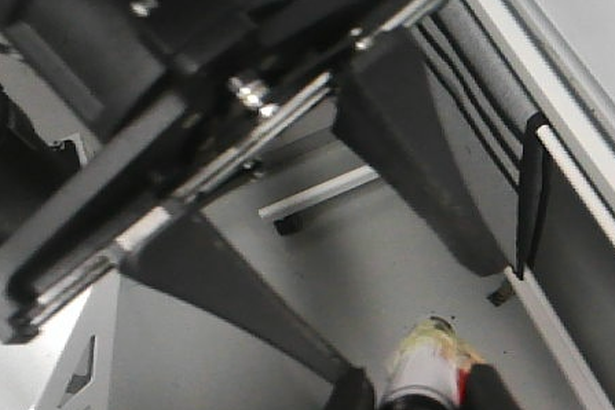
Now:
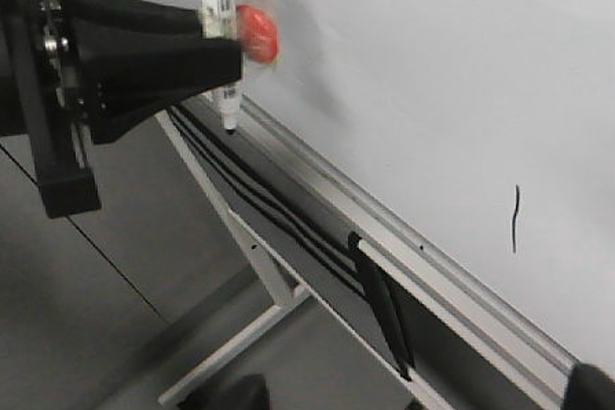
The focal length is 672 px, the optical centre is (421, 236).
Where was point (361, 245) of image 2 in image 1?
[541, 131]
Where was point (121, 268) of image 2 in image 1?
hidden
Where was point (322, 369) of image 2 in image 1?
[417, 232]
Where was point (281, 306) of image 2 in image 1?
hidden
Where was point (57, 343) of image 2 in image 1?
hidden
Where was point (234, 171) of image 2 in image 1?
hidden
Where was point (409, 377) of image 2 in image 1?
[522, 276]
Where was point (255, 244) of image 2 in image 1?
hidden
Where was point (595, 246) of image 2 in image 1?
out of view
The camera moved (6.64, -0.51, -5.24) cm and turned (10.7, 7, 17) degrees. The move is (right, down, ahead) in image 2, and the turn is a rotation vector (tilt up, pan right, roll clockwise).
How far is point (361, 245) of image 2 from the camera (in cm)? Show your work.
In image 1: (541, 131)
Lens distortion: small
Corrected for the turn = (541, 131) rotated by (-10.7, -7, -17) degrees = (441, 239)
Shift in x = 441 - 361 = 80 px
Pixels from centre = 441 - 421 = 20 px
Depth = (focal length * move right - pixels from centre * move ahead) / shift = (672 * 6.64 - 20 * (-5.24)) / 80 = (4462.08 - (-104.8)) / 80 = 4566.88 / 80 = 57.1 cm
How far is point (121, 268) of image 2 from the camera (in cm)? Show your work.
In image 1: hidden, so can't triangulate
Estimated depth ~ 117.2 cm
